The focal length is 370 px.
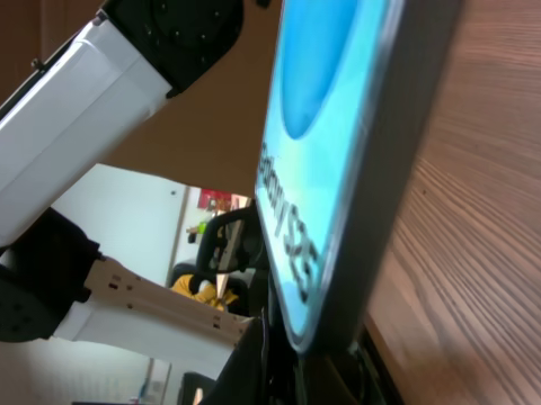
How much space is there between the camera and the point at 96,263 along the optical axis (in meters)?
0.330

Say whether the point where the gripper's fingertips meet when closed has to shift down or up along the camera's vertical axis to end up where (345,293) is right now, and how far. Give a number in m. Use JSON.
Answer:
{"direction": "up", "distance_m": 0.023}

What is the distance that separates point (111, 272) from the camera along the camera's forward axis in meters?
0.333

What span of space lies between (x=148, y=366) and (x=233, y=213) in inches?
64.39

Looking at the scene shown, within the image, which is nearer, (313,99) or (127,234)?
(313,99)

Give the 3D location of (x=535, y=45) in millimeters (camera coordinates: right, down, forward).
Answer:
(237, -140, 314)

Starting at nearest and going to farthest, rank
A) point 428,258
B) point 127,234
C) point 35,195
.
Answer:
point 35,195
point 428,258
point 127,234

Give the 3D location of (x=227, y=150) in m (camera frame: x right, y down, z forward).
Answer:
(-0.095, -0.116, 0.812)

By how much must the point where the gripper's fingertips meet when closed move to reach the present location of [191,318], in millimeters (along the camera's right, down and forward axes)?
(-78, 77, 257)

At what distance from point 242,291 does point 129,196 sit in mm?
933

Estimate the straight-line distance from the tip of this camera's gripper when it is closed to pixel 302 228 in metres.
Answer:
0.051

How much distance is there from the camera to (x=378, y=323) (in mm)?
468

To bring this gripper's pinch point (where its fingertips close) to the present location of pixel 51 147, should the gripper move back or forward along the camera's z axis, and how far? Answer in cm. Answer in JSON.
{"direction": "forward", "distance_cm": 14.6}

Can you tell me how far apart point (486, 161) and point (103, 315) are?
37.7cm

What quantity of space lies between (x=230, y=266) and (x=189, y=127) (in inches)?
53.97

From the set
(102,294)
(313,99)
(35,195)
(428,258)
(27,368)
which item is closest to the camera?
(313,99)

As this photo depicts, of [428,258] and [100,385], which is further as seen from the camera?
[100,385]

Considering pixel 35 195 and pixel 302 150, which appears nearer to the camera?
pixel 302 150

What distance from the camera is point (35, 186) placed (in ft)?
0.830

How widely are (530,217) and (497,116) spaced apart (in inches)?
4.25

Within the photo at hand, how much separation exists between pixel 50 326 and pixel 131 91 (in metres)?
0.203

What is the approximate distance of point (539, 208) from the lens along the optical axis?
28.4 centimetres

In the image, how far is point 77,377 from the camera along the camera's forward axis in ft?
8.792

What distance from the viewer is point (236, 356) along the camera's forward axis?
0.235 feet

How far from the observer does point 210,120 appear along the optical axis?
776mm

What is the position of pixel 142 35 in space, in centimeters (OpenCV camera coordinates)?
(-7.3, -9.6, 21.1)

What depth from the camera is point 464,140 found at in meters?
0.378
